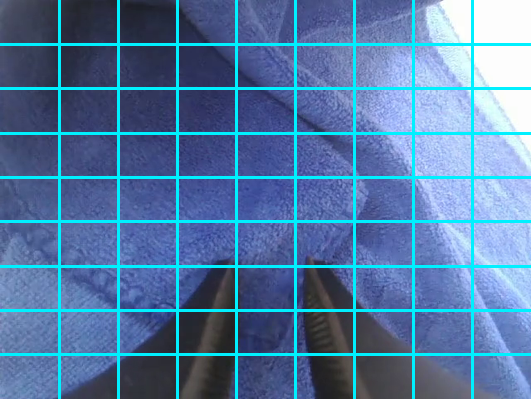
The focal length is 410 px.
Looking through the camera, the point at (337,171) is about 16 cm away.
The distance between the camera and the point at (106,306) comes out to 12 cm.
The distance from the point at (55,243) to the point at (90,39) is 7 cm.
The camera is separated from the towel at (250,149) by 16 cm.
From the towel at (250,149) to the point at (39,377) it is 10 cm.
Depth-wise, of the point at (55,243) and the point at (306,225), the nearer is the point at (55,243).
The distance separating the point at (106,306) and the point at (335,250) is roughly 8 cm.
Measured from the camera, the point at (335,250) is 15 cm away.
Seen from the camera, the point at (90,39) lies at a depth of 14 cm.
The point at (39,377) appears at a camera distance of 11 cm.
